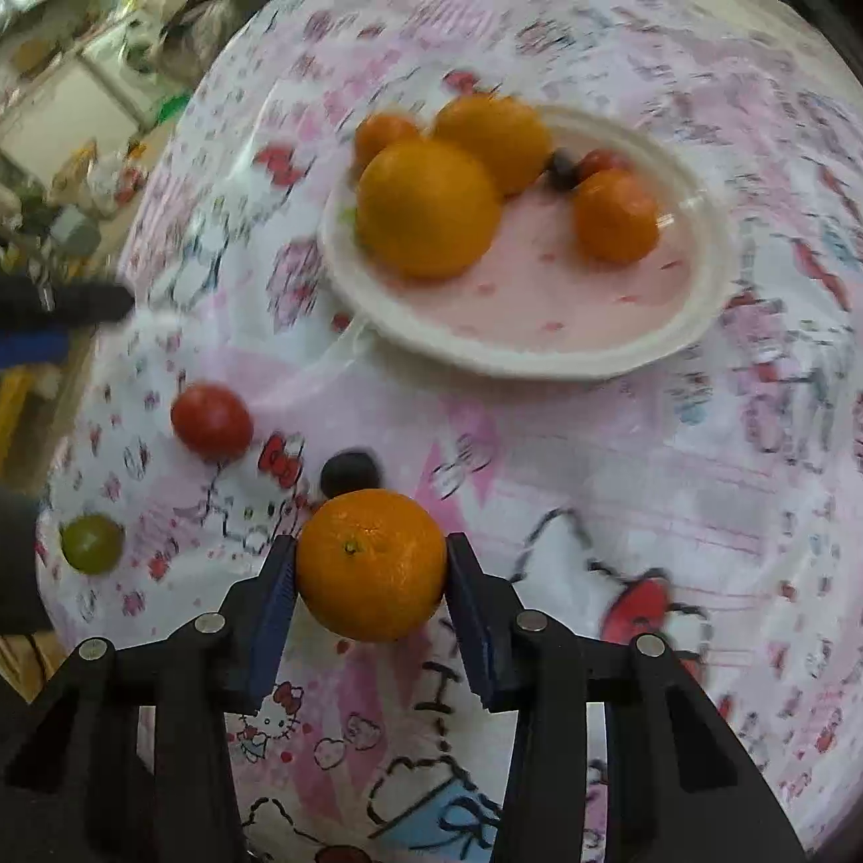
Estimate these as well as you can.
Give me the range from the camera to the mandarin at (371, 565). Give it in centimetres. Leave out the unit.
10.1

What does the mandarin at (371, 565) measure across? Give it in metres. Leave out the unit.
0.041

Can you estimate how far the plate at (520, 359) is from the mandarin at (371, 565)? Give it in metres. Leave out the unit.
0.083

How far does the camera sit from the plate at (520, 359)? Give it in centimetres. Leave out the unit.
13.0

